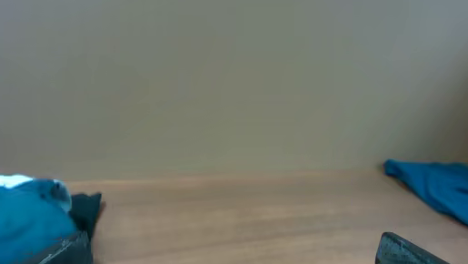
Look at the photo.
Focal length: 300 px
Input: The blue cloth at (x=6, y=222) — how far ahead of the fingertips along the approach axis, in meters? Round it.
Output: 0.16m
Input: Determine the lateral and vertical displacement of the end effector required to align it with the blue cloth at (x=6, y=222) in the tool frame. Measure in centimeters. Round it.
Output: 24cm left / 13cm down
